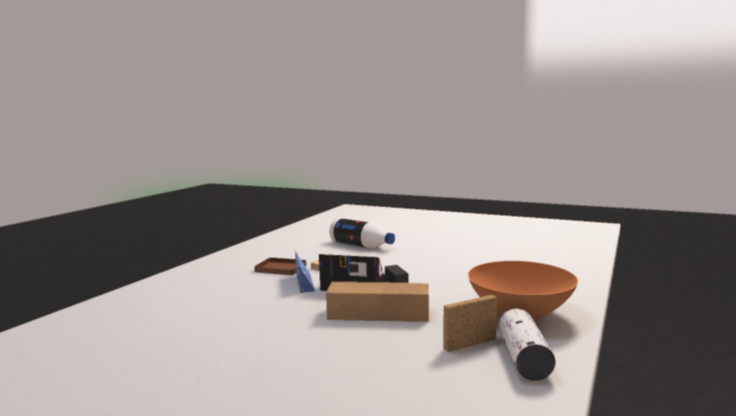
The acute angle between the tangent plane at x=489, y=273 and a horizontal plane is 60 degrees.
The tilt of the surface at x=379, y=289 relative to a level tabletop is 1 degree.
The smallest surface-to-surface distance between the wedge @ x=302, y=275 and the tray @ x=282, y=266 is 0.6 cm.
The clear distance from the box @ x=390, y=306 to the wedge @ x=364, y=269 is 7.0 cm.
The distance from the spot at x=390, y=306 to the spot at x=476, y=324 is 16.4 cm.
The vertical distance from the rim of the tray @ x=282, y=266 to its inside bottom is 1.1 cm.
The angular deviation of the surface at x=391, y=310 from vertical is 0 degrees.
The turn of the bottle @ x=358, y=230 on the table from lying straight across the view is 38 degrees.
